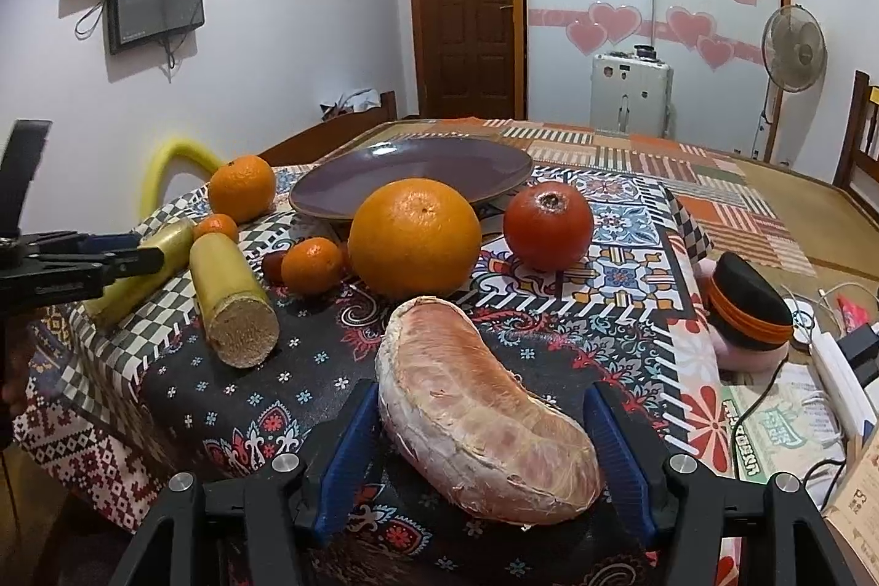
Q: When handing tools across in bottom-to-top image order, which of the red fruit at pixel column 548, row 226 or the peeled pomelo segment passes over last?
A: the red fruit
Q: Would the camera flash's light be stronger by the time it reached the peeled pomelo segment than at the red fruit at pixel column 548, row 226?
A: yes
